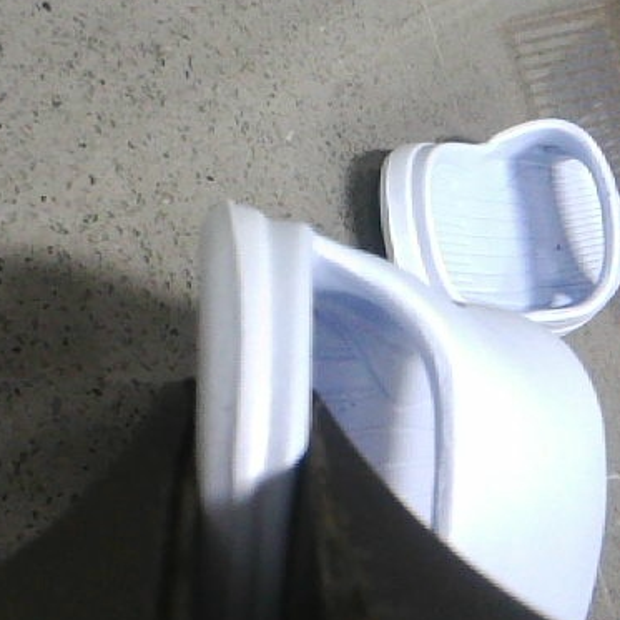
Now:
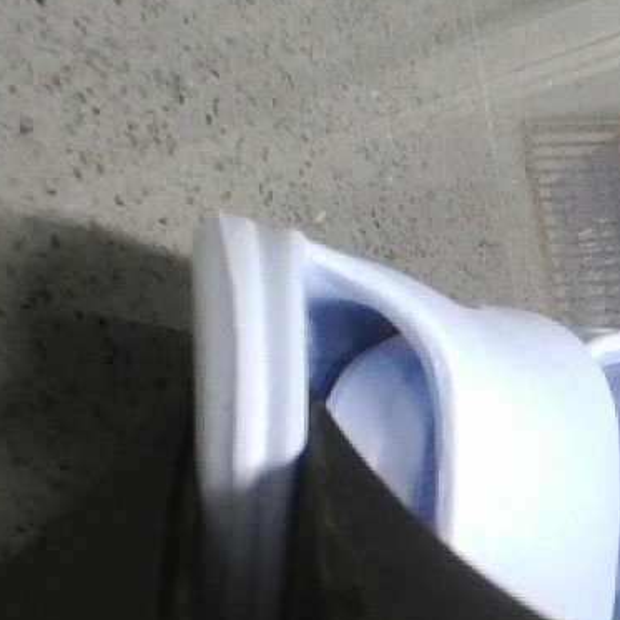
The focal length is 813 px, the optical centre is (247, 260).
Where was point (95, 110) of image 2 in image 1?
[102, 81]
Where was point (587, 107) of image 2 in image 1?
[535, 2]
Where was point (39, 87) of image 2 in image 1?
[59, 72]
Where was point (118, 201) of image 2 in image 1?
[131, 146]
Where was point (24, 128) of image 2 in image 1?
[55, 103]
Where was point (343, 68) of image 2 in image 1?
[291, 13]
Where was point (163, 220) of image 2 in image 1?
[166, 154]
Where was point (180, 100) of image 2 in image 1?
[162, 63]
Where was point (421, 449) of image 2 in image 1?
hidden
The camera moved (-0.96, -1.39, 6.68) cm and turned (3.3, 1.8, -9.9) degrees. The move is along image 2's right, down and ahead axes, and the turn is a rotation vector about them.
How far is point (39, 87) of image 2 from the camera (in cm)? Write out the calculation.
Same point in image 1: (59, 72)
Lens distortion: small
With the camera's turn undone = (59, 72) rotated by (-3.3, -1.8, 9.9) degrees = (66, 88)
Disparity in x = 66 - 39 = 27 px
Pixels from centre = 66 - 247 = -181 px
Depth = (focal length * move right - pixels from centre * move ahead) / disparity = (813 * (-0.96) - (-181) * 6.68) / 27 = (-780.48 - (-1209.08)) / 27 = 428.6 / 27 = 15.9 cm
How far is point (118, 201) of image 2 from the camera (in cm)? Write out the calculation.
Same point in image 1: (131, 146)
Lens distortion: small
With the camera's turn undone = (131, 146) rotated by (-3.3, -1.8, 9.9) degrees = (123, 172)
Disparity in y = 172 - 201 = -29 px
Pixels from centre = 172 - 260 = -88 px
Depth = (focal length * move down - pixels from centre * move ahead) / disparity = (813 * (-1.39) - (-88) * 6.68) / (-29) = (-1130.07 - (-587.84)) / (-29) = -542.23 / (-29) = 18.7 cm
